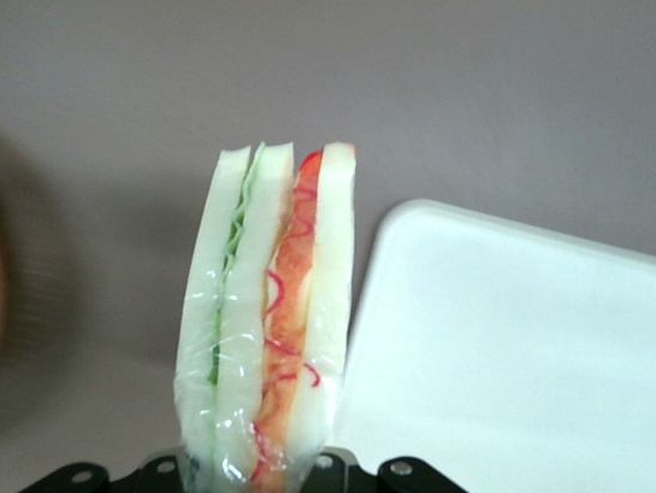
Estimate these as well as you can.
Q: distance camera the tray @ (532,374)
I need it in centimeters.
A: approximately 39.4 cm
Q: Could you estimate how far the sandwich @ (267,348) is from the camera? I need it in centimeters.
A: approximately 11.3 cm
Q: What depth does the camera see pixel (256,198) at? I need it in centimeters.
A: approximately 13.7 cm
Q: Work out how far pixel (583,426) is from the camera's viewpoint. I need it in centimeters.
A: approximately 40.4 cm
